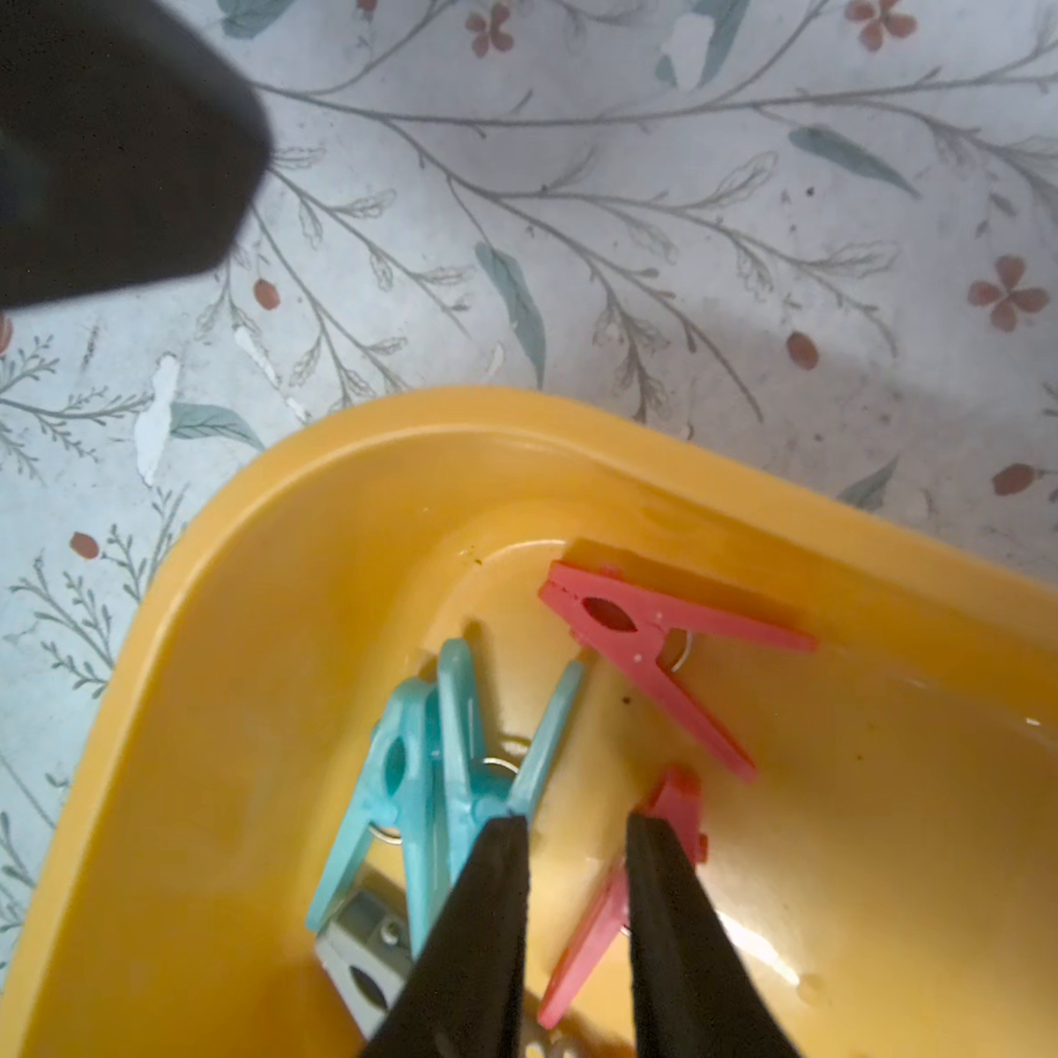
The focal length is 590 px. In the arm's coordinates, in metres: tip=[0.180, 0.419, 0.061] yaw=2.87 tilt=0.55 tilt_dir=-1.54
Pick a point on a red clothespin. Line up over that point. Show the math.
Red clothespin: pixel (620, 619)
Going straight down, the gripper lands at: (607, 773)
Offset right in the picture: about 0.004 m
Offset up in the picture: about 0.032 m
Picture right, in the arm's axes = (cos(yaw), sin(yaw)) = (cos(2.87), sin(2.87)) = (-0.963, 0.268)
Picture up, in the arm's axes = (-sin(yaw), cos(yaw)) = (-0.268, -0.963)
Move = offset right * picture right + offset up * picture up = 0.004 * (-0.963, 0.268) + 0.032 * (-0.268, -0.963) = (-0.012, -0.030) m
Target = tip + move = (0.180, 0.419) + (-0.012, -0.030) = (0.168, 0.389) m
Distance to move = sqrt((-0.012)^2 + (-0.030)^2) = 0.032 m
Lined up to begin with (within 0.02 m)? 0.032 >= 0.02, so no
